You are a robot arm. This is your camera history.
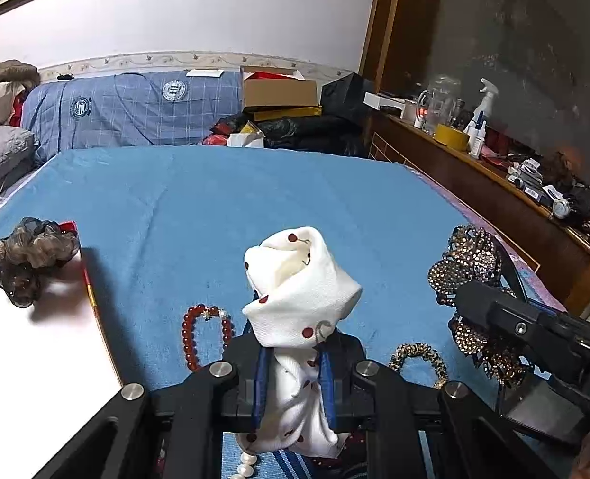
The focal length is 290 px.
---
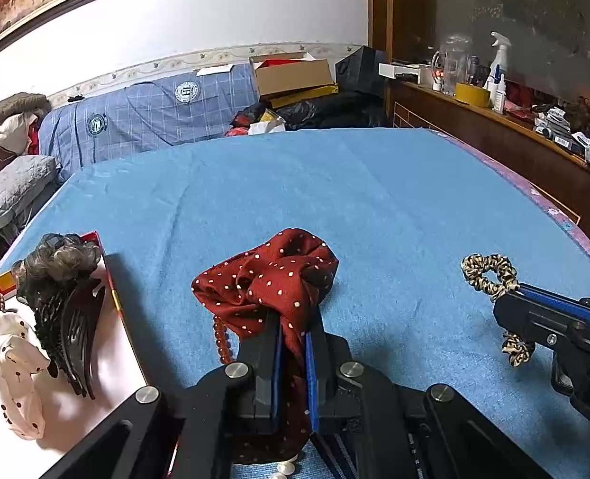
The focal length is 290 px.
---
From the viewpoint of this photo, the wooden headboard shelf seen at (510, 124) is 50.5 centimeters away.
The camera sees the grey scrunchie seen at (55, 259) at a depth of 17.1 centimeters.
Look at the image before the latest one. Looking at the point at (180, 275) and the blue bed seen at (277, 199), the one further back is the blue bed seen at (277, 199).
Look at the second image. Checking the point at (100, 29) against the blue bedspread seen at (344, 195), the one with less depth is the blue bedspread seen at (344, 195).
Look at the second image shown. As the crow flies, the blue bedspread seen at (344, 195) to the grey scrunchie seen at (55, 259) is 33.0 centimeters.
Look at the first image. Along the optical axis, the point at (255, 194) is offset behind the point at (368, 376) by 35.9 centimeters.
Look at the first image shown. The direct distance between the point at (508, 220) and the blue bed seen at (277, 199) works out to 54.1 centimeters.
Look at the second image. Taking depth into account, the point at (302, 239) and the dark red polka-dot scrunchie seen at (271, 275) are 3.2 centimeters apart.
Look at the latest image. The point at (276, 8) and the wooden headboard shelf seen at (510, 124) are 148.7 centimeters apart.
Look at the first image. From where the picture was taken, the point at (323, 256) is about 8.7 centimeters away.
